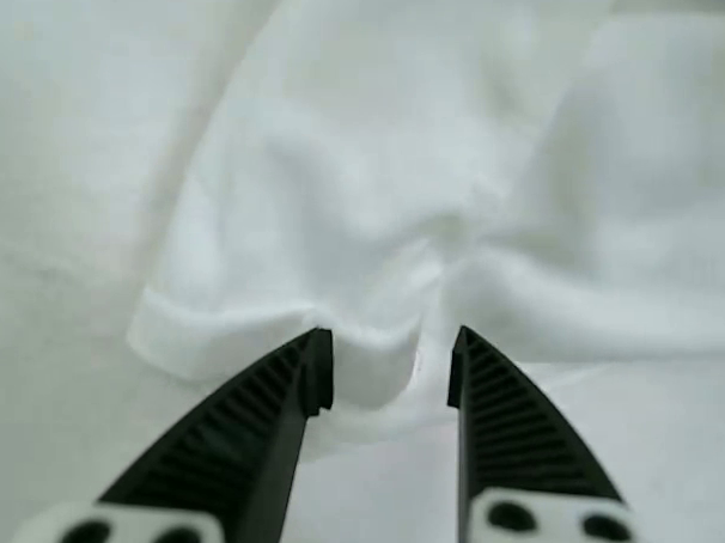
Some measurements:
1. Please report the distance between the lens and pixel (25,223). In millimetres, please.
152 millimetres.
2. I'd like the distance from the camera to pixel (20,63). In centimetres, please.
13.7 centimetres.
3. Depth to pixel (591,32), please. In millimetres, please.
131 millimetres.
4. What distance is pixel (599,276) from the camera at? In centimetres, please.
14.4 centimetres.
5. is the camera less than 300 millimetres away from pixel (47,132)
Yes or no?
Yes.
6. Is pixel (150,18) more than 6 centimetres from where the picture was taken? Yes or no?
Yes.
